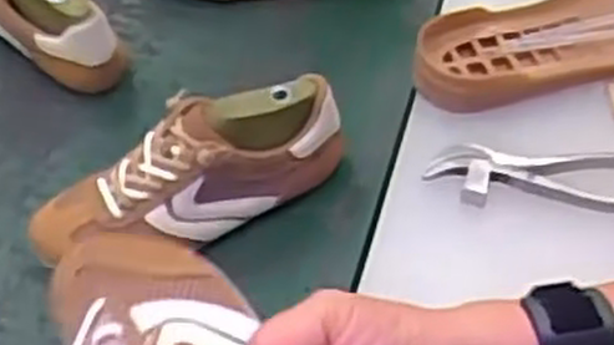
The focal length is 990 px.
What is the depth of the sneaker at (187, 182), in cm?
72.8
